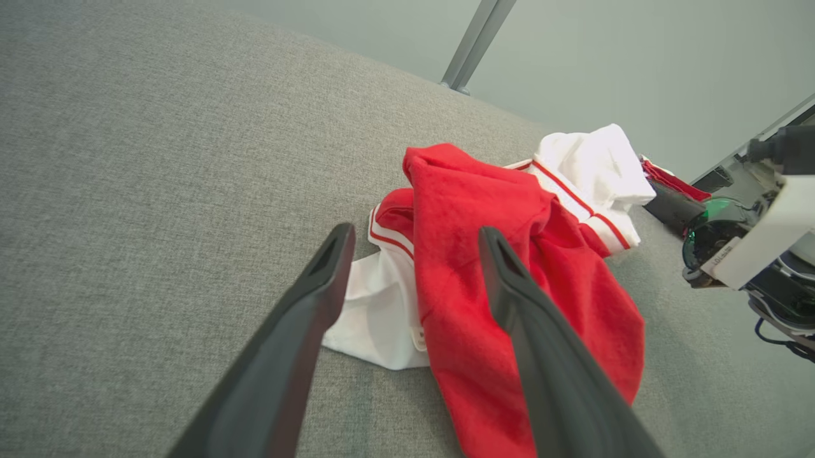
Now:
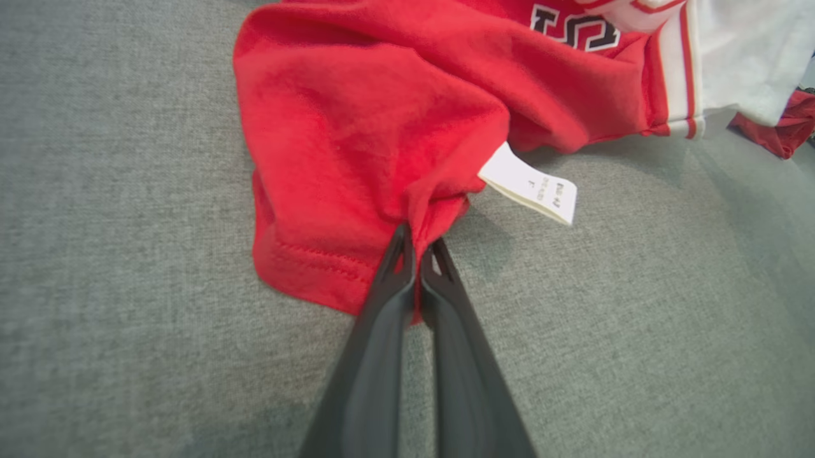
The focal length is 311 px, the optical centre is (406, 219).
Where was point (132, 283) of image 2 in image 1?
[330, 222]
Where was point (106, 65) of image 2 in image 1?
[319, 130]
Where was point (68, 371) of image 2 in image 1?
[306, 246]
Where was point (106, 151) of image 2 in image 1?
[321, 168]
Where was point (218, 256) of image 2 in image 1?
[363, 222]
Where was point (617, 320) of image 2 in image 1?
hidden
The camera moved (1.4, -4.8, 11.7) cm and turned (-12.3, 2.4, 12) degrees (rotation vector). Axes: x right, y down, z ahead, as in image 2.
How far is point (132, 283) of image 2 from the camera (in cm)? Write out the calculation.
In image 1: (330, 222)
Lens distortion: too large to triangulate
Estimated depth ~ 8.2 cm
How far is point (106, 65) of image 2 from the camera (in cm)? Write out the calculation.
In image 1: (319, 130)
Lens distortion: too large to triangulate
Estimated depth ~ 11.1 cm
